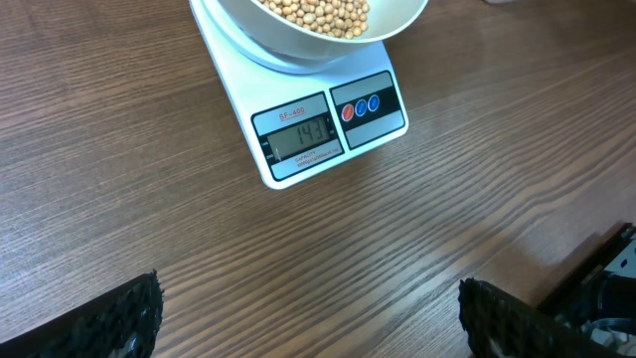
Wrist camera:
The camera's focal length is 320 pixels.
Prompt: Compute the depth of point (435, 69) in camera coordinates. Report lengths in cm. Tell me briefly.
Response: Point (435, 69) lies at roughly 34.8 centimeters from the camera.

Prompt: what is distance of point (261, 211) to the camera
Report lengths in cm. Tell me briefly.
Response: The camera is separated from point (261, 211) by 26.2 centimeters.

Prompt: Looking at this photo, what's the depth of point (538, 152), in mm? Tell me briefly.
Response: Looking through the camera, point (538, 152) is about 399 millimeters away.

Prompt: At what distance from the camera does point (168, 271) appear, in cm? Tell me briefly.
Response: Point (168, 271) lies at roughly 23.2 centimeters from the camera.

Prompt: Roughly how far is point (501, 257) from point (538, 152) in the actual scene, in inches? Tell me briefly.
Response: From point (501, 257) to point (538, 152) it is 5.7 inches.

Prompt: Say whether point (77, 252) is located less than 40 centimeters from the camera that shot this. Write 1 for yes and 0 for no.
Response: 1

